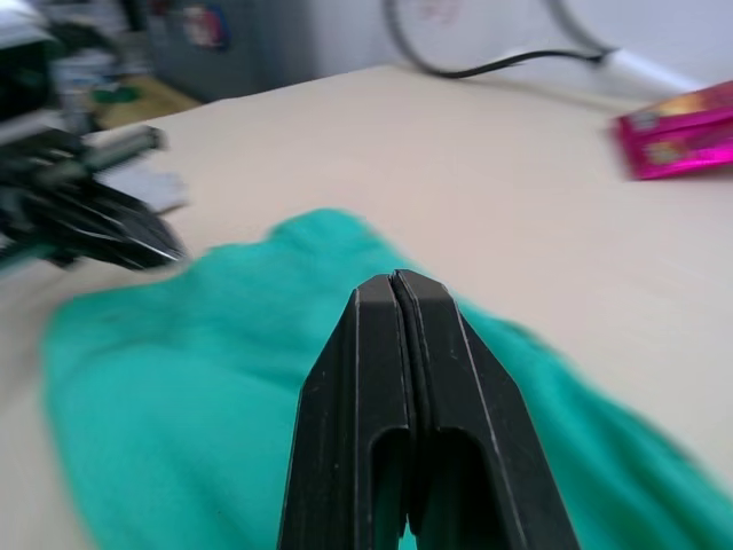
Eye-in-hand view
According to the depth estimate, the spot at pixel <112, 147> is 22cm from the camera.
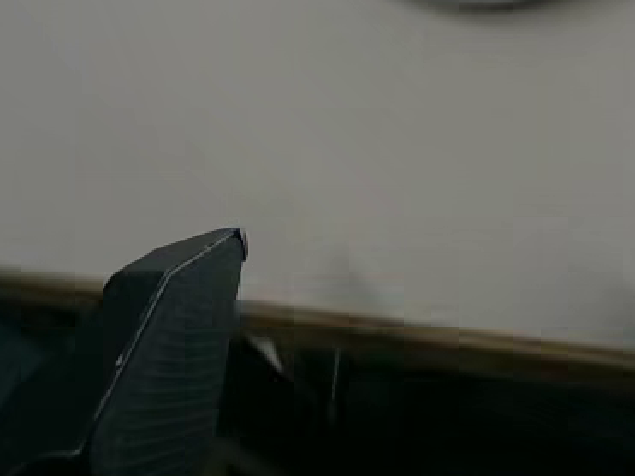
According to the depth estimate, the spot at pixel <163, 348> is 7cm from the camera.
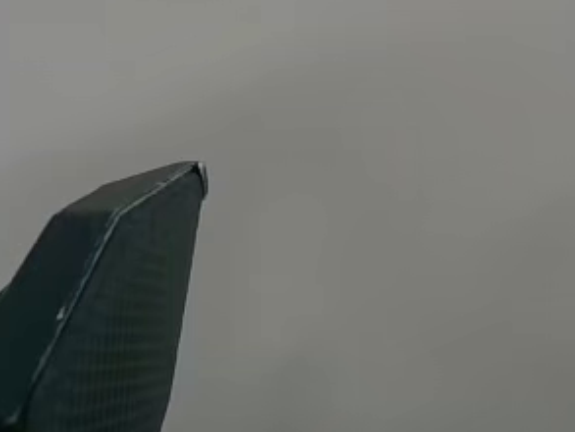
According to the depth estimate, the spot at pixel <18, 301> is 7cm from the camera.
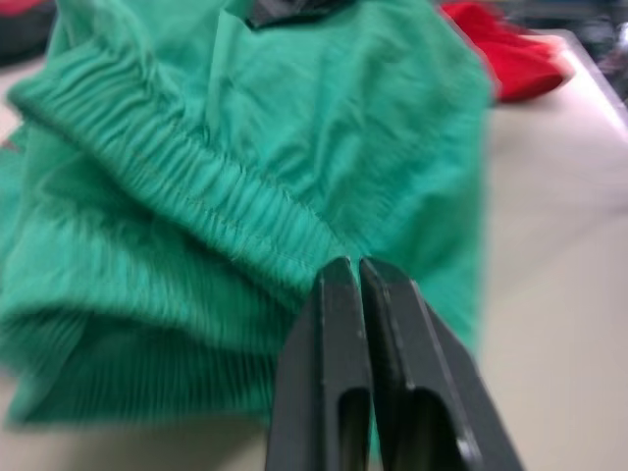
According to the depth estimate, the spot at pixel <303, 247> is 10cm from the camera.
